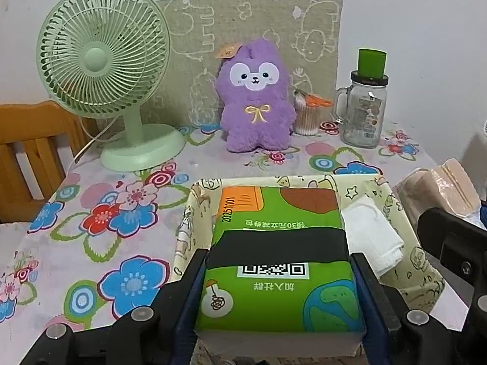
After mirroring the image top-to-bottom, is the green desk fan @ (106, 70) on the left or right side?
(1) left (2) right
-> 1
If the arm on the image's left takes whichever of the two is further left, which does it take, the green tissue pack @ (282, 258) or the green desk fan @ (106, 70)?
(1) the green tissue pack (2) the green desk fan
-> 2
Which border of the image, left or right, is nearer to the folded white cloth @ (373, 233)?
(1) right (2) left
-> 1
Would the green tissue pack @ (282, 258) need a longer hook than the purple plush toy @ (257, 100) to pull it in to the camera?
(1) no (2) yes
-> 1
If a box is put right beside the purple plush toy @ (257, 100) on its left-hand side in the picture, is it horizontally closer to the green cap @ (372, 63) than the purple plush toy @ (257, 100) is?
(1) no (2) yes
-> 1
